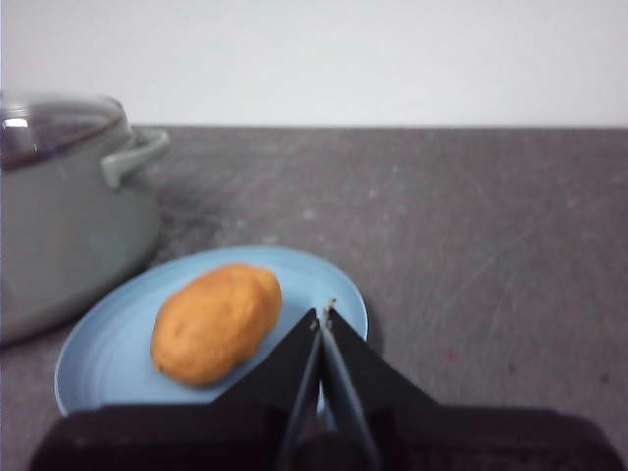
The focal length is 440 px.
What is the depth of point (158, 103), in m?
0.847
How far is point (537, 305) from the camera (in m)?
0.332
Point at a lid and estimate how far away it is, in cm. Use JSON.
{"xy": [42, 123], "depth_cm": 42.7}
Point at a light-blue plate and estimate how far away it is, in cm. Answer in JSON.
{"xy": [105, 368], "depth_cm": 29.7}
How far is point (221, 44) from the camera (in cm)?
76.2
